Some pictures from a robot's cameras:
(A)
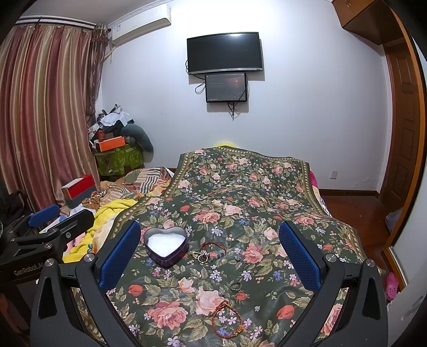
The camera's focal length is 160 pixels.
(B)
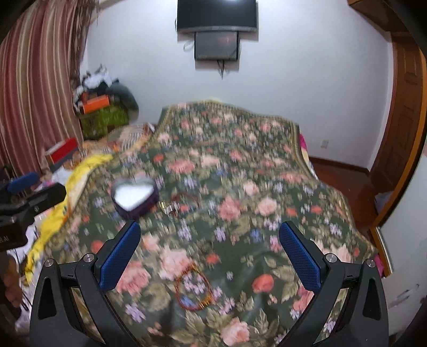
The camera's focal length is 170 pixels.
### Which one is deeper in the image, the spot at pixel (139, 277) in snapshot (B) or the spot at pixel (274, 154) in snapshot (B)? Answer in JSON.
{"answer": "spot at pixel (274, 154) in snapshot (B)"}

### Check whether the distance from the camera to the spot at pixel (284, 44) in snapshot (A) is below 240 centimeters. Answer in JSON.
{"answer": true}

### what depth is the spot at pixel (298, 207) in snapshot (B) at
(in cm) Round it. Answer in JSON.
{"answer_cm": 27}

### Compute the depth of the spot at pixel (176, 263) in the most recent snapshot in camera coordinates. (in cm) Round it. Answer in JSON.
{"answer_cm": 22}

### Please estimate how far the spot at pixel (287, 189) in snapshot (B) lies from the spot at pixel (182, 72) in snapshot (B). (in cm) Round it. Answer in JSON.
{"answer_cm": 156}

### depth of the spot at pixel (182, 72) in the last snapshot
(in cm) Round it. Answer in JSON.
{"answer_cm": 139}

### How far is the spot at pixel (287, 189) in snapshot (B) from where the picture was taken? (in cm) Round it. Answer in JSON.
{"answer_cm": 31}

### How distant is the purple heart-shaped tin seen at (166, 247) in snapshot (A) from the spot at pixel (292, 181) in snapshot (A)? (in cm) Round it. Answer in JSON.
{"answer_cm": 73}

